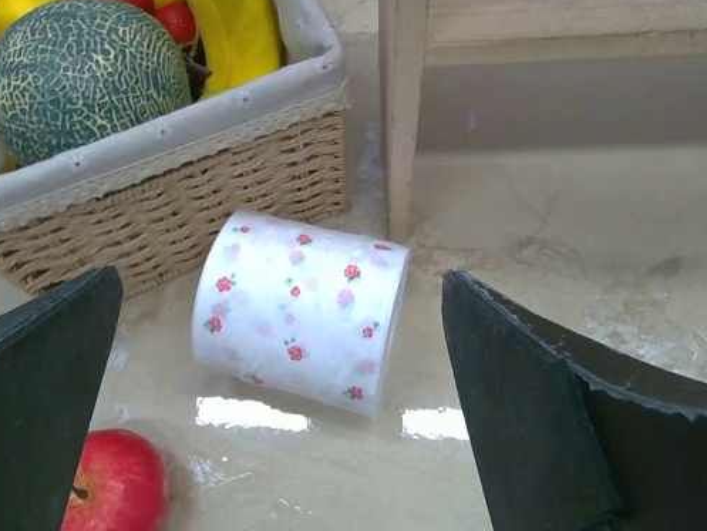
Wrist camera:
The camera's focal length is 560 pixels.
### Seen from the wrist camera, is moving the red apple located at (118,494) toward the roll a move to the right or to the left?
Right

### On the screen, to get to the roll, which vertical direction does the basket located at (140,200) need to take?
Down

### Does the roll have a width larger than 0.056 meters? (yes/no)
Yes

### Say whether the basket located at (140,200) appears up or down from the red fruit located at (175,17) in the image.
Down

